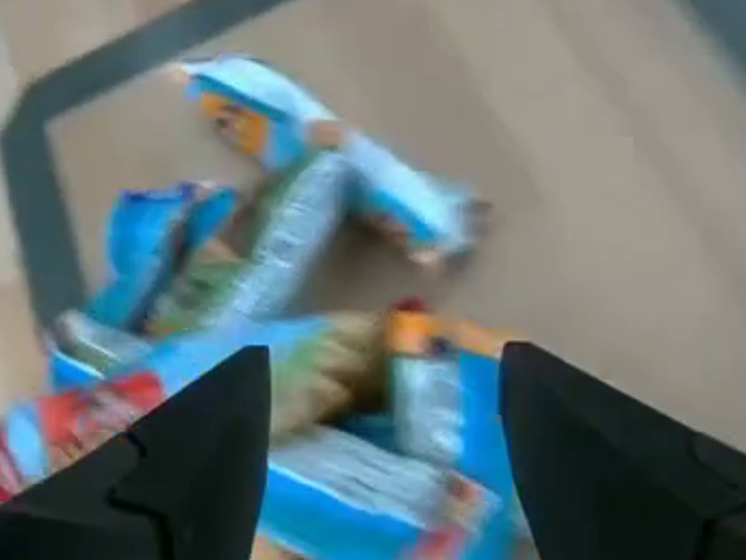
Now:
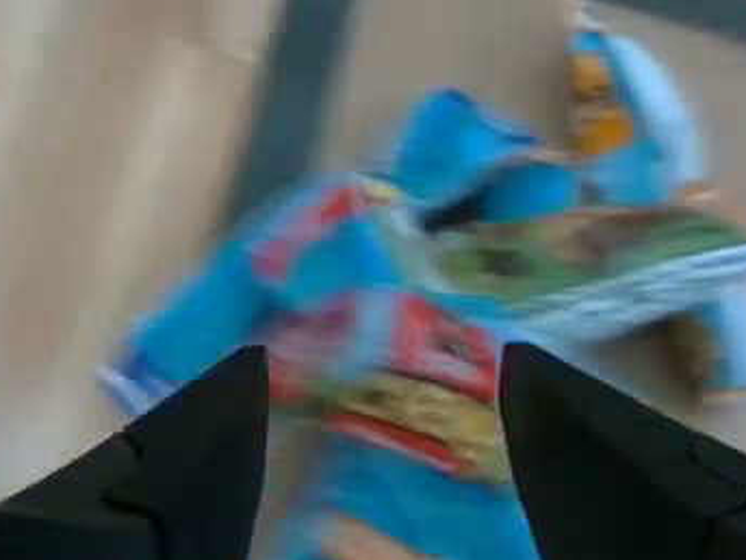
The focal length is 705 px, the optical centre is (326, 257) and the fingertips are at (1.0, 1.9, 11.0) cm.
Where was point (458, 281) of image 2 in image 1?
[164, 331]
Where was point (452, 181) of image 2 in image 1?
[146, 261]
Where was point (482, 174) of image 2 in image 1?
[164, 239]
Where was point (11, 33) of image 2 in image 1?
out of view
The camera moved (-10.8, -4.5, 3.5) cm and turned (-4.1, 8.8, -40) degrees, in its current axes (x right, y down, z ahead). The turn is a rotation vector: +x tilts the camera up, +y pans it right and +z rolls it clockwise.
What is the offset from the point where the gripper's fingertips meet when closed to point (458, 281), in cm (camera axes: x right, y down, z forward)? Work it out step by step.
Same point in image 1: (164, 331)
Lens distortion: small
Without the rotation = (164, 331) rotated by (4.1, -8.8, 40) degrees = (60, 122)
Parallax in x = 60 - 458 = -398 px
Pixels from centre = 60 - 326 = -266 px
Depth = (focal length * move right - pixels from centre * move ahead) / parallax = (705 * (-10.8) - (-266) * 3.5) / (-398) = (-7614 - (-931)) / (-398) = -6683 / (-398) = 16.8 cm
Right of the camera = (x - centre x) * depth / focal length = (458 - 326) * 16.8 / 705 = 3.1 cm
Down from the camera = (y - centre y) * depth / focal length = (281 - 257) * 16.8 / 705 = 0.6 cm
Offset = (right, down, depth) - fingertips = (3.1, 0.6, 16.8) - (1.0, 1.9, 11.0) = (2.1, -1.3, 5.8) cm
Between the fingers? no
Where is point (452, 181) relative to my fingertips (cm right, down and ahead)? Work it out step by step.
Same point in image 1: (146, 261)
Lens distortion: small
Without the rotation = (146, 261) rotated by (4.1, -8.8, 40) degrees = (92, 52)
Parallax in x = 92 - 452 = -360 px
Pixels from centre = 92 - 326 = -234 px
Depth = (focal length * move right - pixels from centre * move ahead) / parallax = (705 * (-10.8) - (-234) * 3.5) / (-360) = (-7614 - (-819)) / (-360) = -6795 / (-360) = 18.9 cm
Right of the camera = (x - centre x) * depth / focal length = (452 - 326) * 18.9 / 705 = 3.4 cm
Down from the camera = (y - centre y) * depth / focal length = (181 - 257) * 18.9 / 705 = -2.0 cm
Offset = (right, down, depth) - fingertips = (3.4, -2.0, 18.9) - (1.0, 1.9, 11.0) = (2.4, -3.9, 7.9) cm
Between the fingers? no
